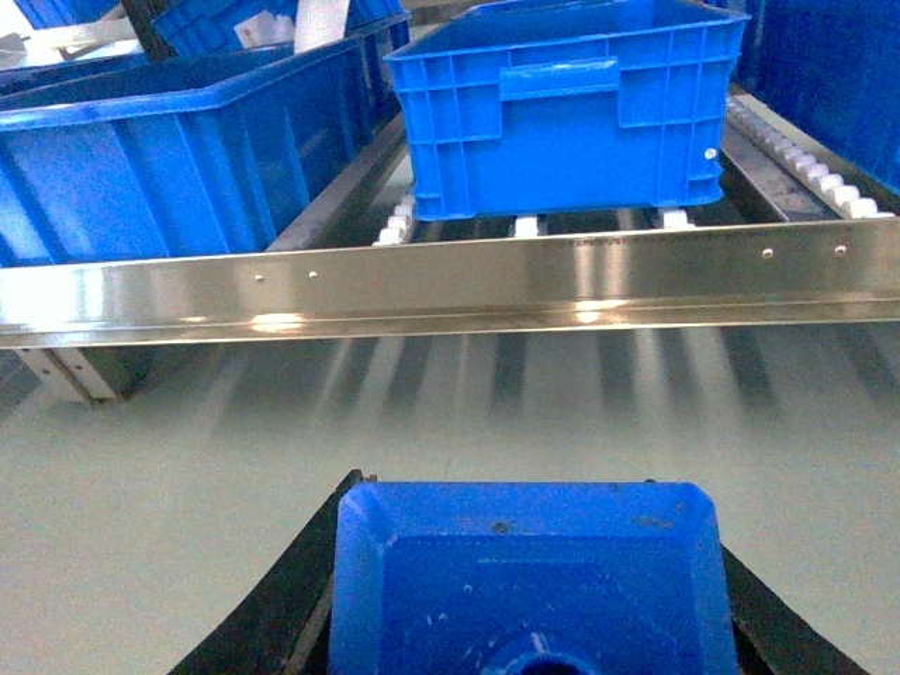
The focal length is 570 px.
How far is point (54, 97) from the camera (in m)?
0.706
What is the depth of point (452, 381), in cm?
92.0
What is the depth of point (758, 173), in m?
0.560
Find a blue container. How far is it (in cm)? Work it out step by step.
Position in the image: (582, 106)
Endpoints: (406, 116), (724, 97)
Size in pixels = √((724 − 406)² + (116 − 97)²) = 319 px
Real size ≈ 28.8 cm
Distance from the camera = focal length × real size / size in pixels = 570 × 28.8 / 319 = 51.5 cm
